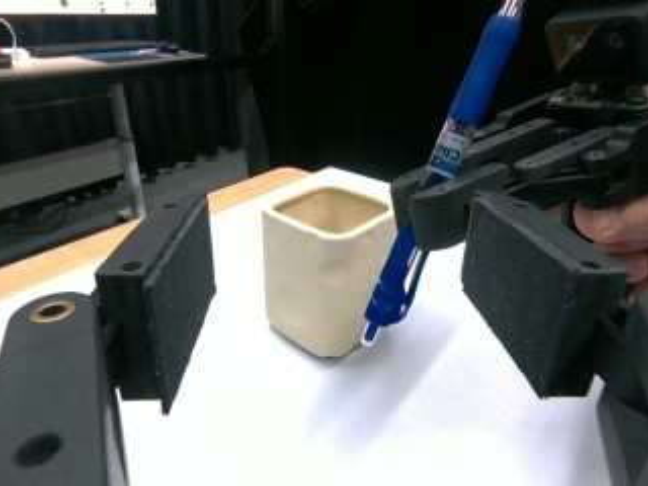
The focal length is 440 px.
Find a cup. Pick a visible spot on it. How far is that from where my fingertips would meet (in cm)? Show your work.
Where the fingertips would meet: at (329, 224), depth ≈ 10.8 cm
Cup: at (325, 268), depth ≈ 28.9 cm
Forward = object depth − fingertip depth = 28.9 − 10.8 = 18.1 cm
Right of the fingertips ≈ 0.5 cm
Down from the fingertips ≈ 2.1 cm
Distance = √(forward² + right² + down²) = √(18.1² + 0.5² + 2.1²) = 18.2 cm
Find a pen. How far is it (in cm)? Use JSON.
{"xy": [472, 96], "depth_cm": 16.1}
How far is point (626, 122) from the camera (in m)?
0.165
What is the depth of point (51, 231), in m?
1.873
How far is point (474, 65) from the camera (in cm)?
16.2
